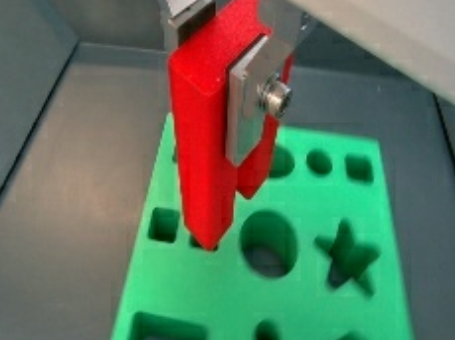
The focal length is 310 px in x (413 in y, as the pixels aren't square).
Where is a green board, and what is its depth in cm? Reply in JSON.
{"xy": [297, 321], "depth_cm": 24.1}
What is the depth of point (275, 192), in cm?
29.6
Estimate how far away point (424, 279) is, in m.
0.305
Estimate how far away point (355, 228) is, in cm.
27.7
